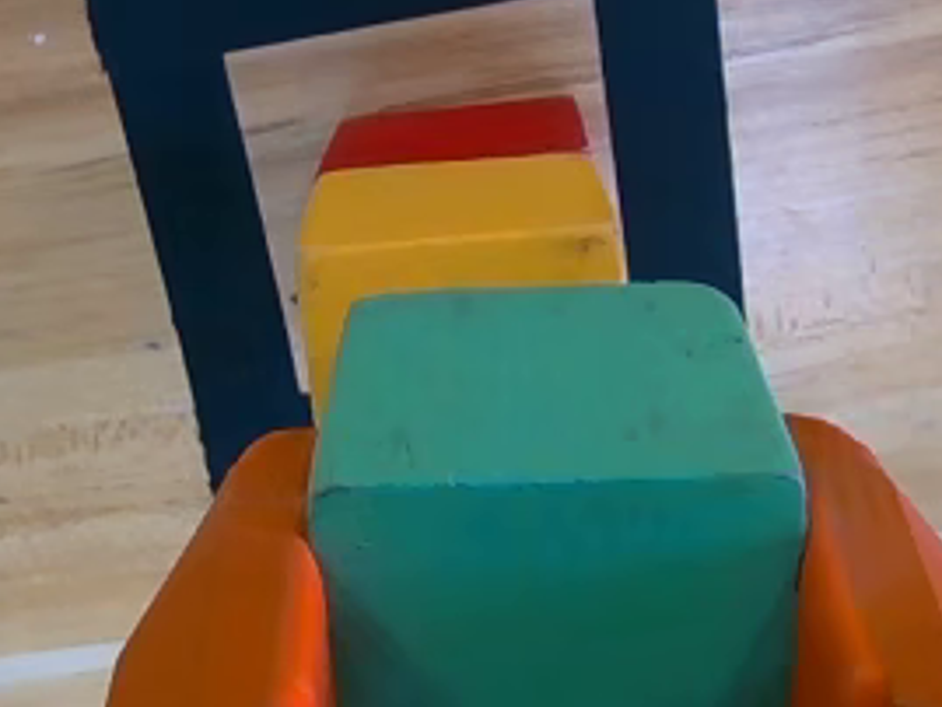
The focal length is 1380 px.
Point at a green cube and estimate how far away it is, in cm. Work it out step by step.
Pixel: (558, 502)
Edge pixels: (325, 566), (804, 552)
Size in the image = √((804 - 325)² + (566 - 552)²) = 479 px
Actual size ≈ 4.0 cm
Distance = focal length · actual size / size in the image = 1380 · 4.0 / 479 = 11.5 cm
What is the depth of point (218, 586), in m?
0.114
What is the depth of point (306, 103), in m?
0.234
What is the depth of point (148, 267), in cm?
24.6
